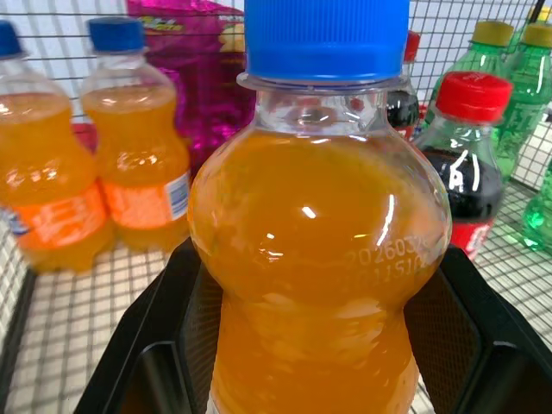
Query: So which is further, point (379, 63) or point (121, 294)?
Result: Point (121, 294)
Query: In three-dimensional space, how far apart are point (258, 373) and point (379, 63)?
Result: Roughly 7 centimeters
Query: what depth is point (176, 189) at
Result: Roughly 26 centimeters
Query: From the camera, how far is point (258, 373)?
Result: Roughly 8 centimeters
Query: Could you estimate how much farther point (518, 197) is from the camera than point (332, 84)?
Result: Roughly 33 centimeters
